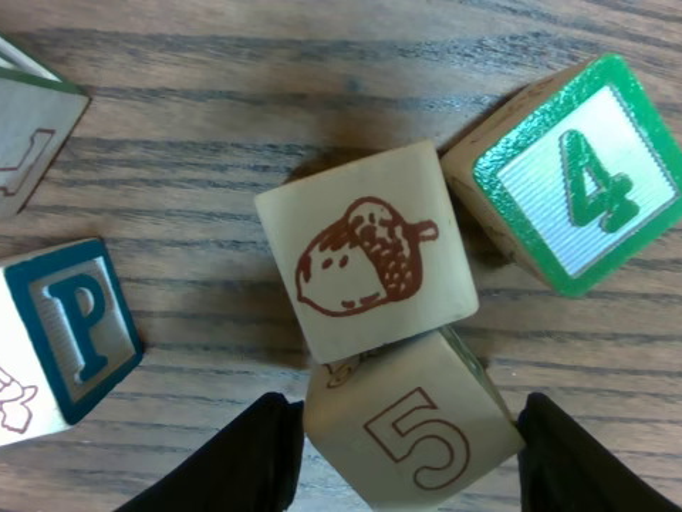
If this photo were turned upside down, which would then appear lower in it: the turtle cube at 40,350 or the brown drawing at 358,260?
The brown drawing.
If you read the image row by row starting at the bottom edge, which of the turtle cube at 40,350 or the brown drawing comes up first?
The turtle cube.
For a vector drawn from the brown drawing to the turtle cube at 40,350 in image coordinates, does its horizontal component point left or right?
Left.
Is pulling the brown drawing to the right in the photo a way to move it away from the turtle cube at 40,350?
Yes.
